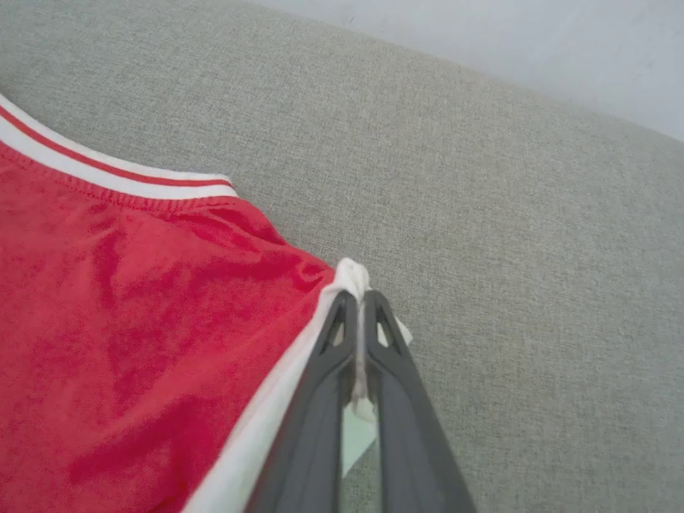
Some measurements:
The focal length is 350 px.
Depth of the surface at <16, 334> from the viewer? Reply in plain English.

12.5cm.

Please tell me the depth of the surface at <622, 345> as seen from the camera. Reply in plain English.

The surface at <622, 345> sits about 17.8cm away.

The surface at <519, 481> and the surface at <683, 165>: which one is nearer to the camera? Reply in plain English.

The surface at <519, 481>.

